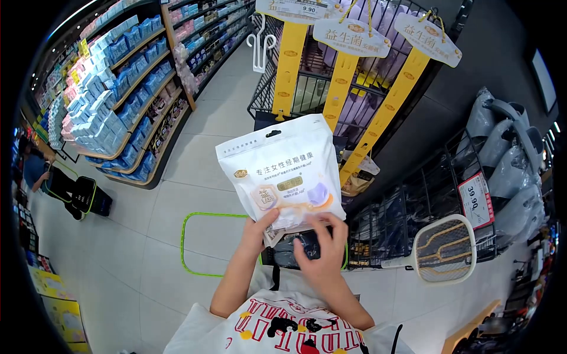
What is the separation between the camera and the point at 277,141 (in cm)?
30.8

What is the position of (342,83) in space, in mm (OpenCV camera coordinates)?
(132, -239, 402)

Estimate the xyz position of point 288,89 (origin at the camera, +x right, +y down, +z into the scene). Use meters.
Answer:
(-0.007, -0.231, 0.433)

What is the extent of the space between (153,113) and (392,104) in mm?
1857

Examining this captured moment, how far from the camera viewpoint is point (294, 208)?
1.059 ft

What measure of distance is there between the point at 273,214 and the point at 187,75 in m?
1.893

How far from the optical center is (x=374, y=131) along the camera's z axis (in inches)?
20.93

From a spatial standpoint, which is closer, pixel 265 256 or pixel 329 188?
pixel 329 188

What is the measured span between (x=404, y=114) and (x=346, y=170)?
35.3cm

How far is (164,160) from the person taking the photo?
153.3 centimetres

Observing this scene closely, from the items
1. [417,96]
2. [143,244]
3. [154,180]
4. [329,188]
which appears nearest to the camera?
[329,188]

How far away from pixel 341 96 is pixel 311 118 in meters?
0.189

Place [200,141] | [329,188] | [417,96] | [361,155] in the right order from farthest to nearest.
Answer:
[200,141] → [361,155] → [417,96] → [329,188]

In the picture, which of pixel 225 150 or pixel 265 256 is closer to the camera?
pixel 225 150

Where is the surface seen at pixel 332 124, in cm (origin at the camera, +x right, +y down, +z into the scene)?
(12.4, -16.1, 51.6)

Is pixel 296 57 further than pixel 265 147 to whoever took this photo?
Yes

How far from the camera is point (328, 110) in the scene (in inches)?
18.87

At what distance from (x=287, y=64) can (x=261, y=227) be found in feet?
1.219

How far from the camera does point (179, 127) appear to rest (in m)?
1.745

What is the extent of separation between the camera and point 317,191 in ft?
1.064

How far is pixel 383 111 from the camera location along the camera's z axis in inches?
18.09

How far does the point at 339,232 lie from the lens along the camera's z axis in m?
0.299

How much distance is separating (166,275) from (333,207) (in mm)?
1505
